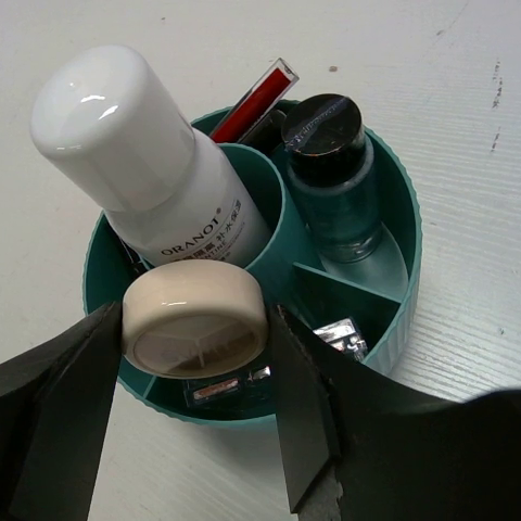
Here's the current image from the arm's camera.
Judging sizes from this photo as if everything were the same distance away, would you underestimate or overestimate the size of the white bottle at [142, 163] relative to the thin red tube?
Overestimate
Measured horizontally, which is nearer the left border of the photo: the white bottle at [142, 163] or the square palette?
The white bottle
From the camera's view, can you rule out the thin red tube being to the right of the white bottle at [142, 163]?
No
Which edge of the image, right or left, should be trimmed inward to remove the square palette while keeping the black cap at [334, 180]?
Left
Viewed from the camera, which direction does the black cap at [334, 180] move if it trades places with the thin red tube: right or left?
Left
